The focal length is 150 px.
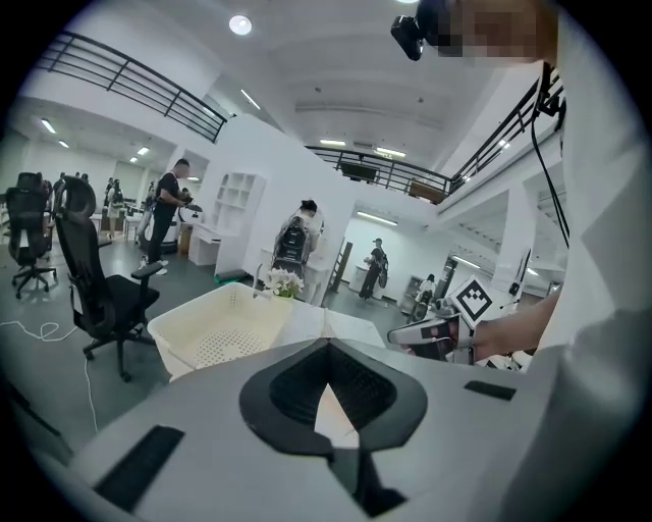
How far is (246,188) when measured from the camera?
2.487m

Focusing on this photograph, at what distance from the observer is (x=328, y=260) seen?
2.364 meters

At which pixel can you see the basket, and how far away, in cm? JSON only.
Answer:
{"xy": [219, 326], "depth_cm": 46.2}

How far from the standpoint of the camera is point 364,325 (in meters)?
0.858

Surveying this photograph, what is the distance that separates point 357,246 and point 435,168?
4348 millimetres

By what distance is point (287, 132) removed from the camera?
5.113 m

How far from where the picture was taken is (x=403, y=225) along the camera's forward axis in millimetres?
4251

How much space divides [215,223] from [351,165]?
364.2 cm

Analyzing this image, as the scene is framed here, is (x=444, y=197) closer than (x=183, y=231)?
No

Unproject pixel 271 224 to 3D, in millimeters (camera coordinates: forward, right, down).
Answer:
(2559, -935, -679)

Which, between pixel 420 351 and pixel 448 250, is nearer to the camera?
pixel 420 351

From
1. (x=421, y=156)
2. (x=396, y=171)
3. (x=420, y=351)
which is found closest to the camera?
(x=420, y=351)

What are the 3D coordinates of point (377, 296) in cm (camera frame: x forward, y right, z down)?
(447.9, 157.7, 98.2)

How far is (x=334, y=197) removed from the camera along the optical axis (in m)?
2.259

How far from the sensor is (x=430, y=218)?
3.171m

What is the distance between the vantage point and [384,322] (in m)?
3.050

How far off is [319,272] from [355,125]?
6.285 meters

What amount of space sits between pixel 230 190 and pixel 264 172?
29.87 inches
